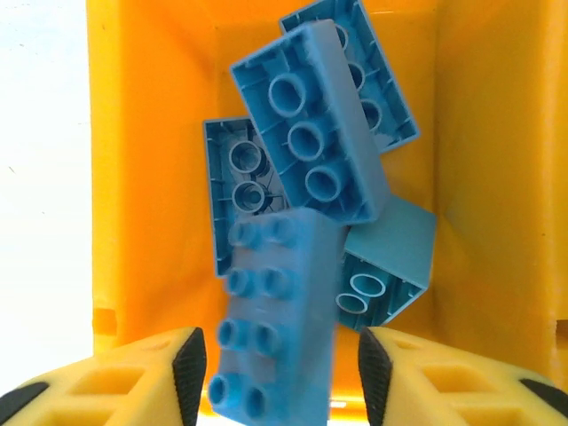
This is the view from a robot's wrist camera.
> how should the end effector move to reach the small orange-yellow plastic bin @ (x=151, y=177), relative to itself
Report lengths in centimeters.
3.8 cm left, 3.8 cm up and 2.7 cm forward
